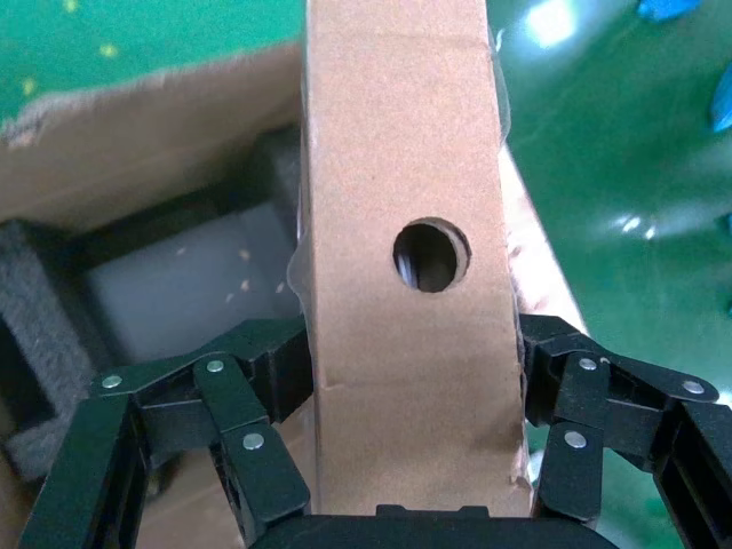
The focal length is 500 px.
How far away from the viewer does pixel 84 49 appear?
1.598 ft

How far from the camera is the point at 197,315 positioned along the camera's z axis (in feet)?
1.86

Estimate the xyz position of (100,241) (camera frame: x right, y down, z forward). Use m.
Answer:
(-0.282, -0.035, 0.535)

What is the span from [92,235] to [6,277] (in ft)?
0.43

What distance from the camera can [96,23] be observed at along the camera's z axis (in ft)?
1.61

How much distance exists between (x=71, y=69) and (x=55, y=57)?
17 millimetres

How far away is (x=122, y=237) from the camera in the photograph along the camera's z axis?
1.778ft

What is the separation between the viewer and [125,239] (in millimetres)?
543

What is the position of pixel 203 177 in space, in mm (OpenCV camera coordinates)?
(-167, -99, 518)

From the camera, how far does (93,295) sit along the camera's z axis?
1.755 ft

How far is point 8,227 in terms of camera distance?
40.6 cm

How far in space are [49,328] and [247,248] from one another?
22.2cm

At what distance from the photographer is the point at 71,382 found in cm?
40.7

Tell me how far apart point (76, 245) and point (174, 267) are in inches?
3.87
